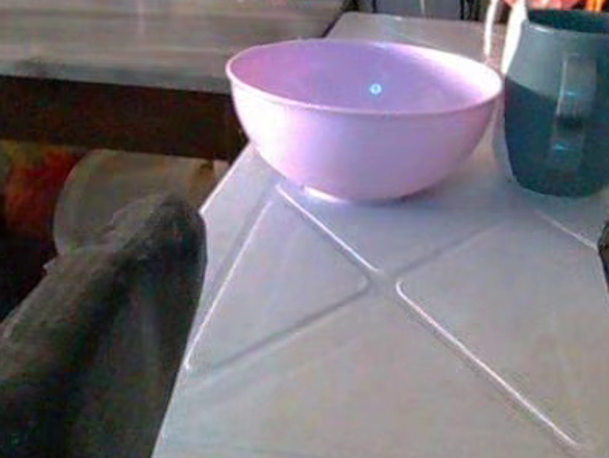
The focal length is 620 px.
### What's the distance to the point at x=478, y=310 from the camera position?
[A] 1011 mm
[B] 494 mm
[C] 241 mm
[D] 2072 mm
[C] 241 mm

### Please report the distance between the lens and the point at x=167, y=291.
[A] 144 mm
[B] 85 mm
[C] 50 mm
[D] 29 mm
[B] 85 mm

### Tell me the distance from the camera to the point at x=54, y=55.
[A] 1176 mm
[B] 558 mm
[B] 558 mm

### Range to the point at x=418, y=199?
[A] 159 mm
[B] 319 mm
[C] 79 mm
[B] 319 mm

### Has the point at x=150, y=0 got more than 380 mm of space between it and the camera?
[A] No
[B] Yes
[B] Yes

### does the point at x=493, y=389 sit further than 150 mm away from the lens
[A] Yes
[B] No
[A] Yes

